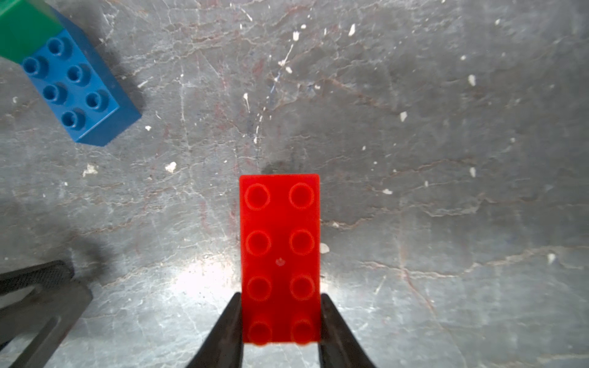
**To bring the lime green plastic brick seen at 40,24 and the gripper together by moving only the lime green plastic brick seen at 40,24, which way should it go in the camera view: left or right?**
right

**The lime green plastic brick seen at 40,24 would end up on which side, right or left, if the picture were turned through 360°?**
left

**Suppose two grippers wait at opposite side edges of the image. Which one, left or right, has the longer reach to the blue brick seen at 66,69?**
right

